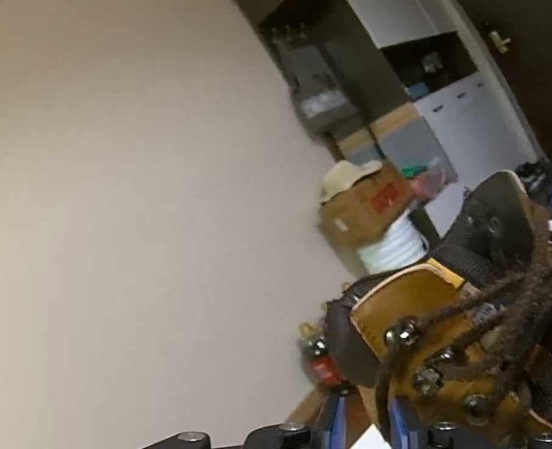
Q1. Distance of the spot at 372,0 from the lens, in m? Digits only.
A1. 2.51

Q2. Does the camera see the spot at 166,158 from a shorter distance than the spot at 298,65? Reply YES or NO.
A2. YES

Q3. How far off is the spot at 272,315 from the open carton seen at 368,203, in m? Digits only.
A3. 0.69

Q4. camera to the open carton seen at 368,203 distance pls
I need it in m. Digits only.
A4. 2.15

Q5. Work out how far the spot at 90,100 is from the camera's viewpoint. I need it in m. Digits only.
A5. 1.84

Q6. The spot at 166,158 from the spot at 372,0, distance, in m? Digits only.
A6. 1.55

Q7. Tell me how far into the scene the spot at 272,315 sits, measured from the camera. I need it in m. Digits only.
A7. 2.11

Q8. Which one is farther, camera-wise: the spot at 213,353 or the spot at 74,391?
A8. spot at 213,353

